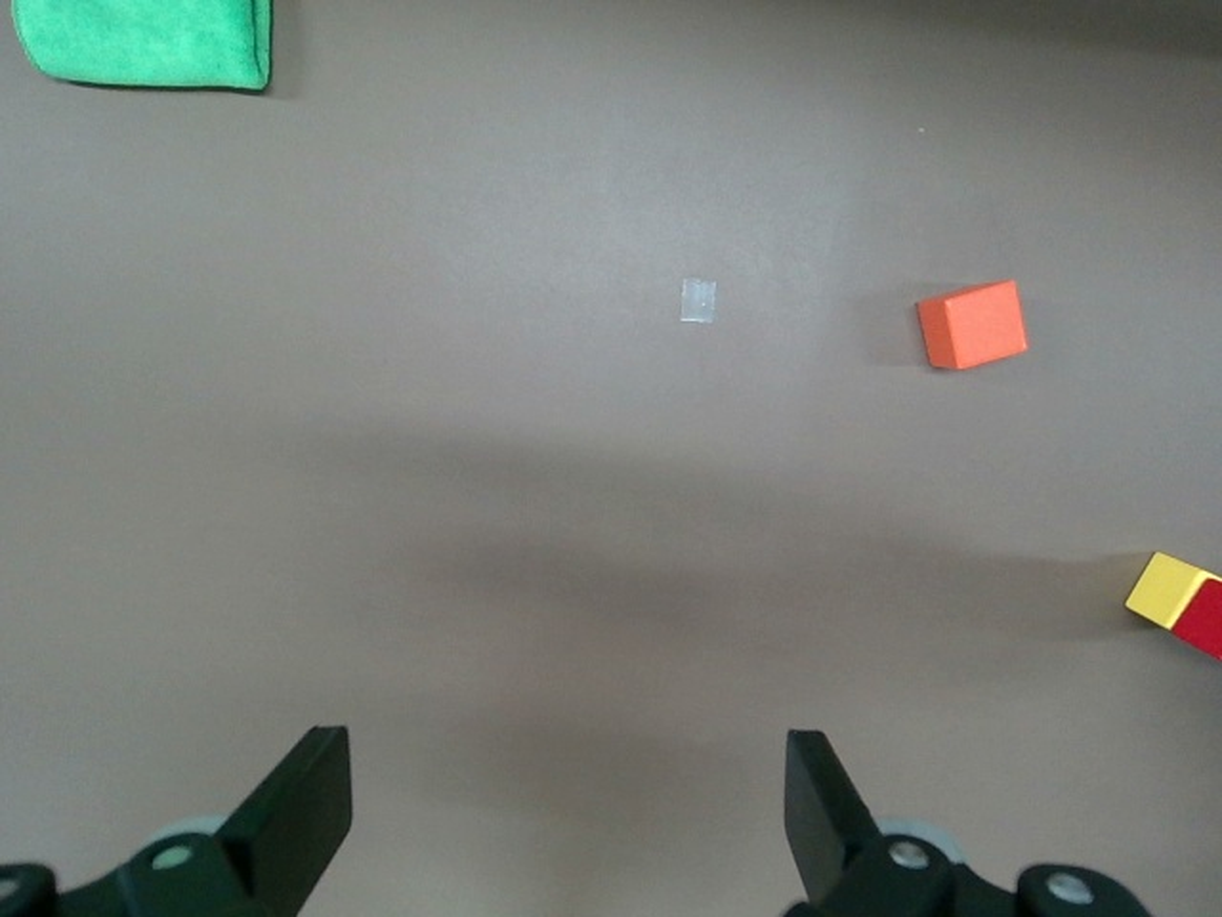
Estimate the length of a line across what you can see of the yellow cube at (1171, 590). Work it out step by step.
Physical size: about 4.8 cm
Edge pixels: (1154, 621), (1186, 565)
Apparent size = sqrt((1186 - 1154)^2 + (621 - 565)^2) = 64 px
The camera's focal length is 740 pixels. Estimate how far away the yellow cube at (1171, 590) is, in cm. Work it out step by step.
Distance = focal length * physical size / apparent size = 740 * 4.8 / 64 = 55.5 cm
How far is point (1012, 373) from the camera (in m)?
0.547
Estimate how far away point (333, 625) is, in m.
0.584
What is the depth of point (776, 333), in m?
0.541
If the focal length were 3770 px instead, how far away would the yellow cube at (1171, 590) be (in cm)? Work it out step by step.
Distance = focal length * physical size / apparent size = 3770 * 4.8 / 64 = 282.8 cm
